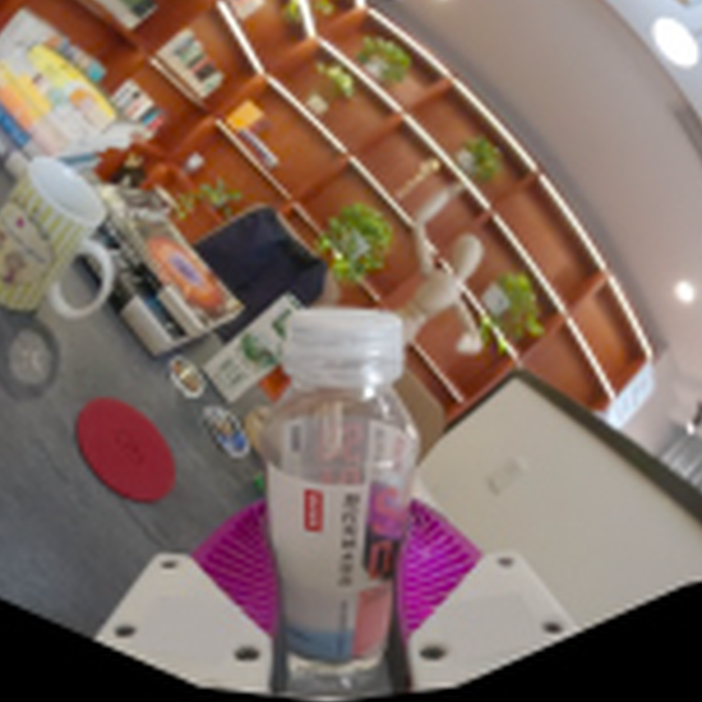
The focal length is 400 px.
What's the z-distance of the round red coaster at column 127, row 445 from the camera?
A: 0.37 meters
B: 0.18 meters
C: 0.13 meters
D: 0.26 meters
D
If I drew a straight line from the white mug at column 62, row 260 to the round red coaster at column 127, row 445, how long would it be?
A: 0.09 meters
B: 0.14 meters
C: 0.34 meters
D: 0.22 meters
B
what is distance between the point at column 293, row 66 and the white table at column 505, row 478
A: 8.76 meters
B: 2.65 meters
C: 4.82 meters
D: 15.93 meters
B
Which is the more faraway one, the white mug at column 62, row 260 or the white table at column 505, row 478?
A: the white table
B: the white mug
A
Which is closer to the camera if you compare the point at column 524, row 362 and the point at column 367, row 584?
A: the point at column 367, row 584
B: the point at column 524, row 362
A
From the camera, how far is the point at column 293, row 66?
A: 2.18 meters
B: 1.06 meters
A
Now determine: the point at column 150, row 66 or the point at column 473, row 108, which is farther from the camera?
A: the point at column 150, row 66
B: the point at column 473, row 108
B
